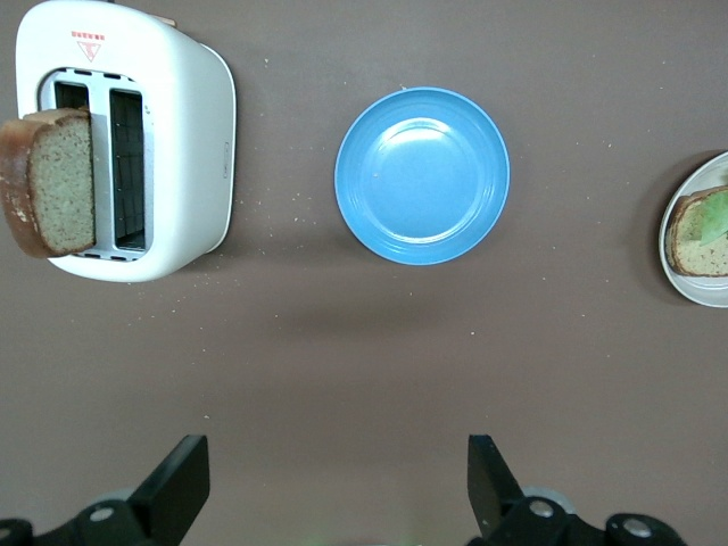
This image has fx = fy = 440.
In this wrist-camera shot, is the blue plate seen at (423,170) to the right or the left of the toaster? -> Right
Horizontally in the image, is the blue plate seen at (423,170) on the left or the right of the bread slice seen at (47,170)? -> Right
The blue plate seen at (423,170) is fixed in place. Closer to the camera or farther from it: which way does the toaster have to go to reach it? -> Farther
